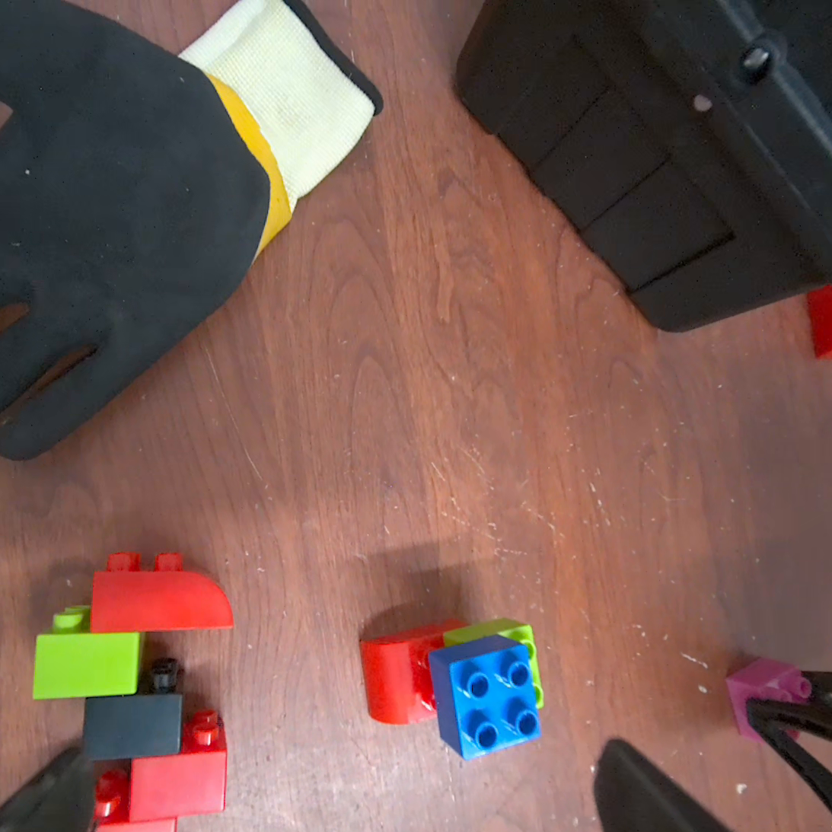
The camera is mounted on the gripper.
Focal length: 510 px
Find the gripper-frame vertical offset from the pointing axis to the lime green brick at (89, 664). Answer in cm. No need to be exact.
down 4 centimeters
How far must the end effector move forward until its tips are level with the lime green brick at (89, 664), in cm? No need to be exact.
approximately 6 centimeters
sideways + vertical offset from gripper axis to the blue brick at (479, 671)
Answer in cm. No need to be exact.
right 5 centimeters, down 5 centimeters
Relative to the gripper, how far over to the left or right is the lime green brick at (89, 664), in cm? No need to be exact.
left 9 centimeters
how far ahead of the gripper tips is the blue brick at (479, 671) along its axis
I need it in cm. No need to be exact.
approximately 7 centimeters
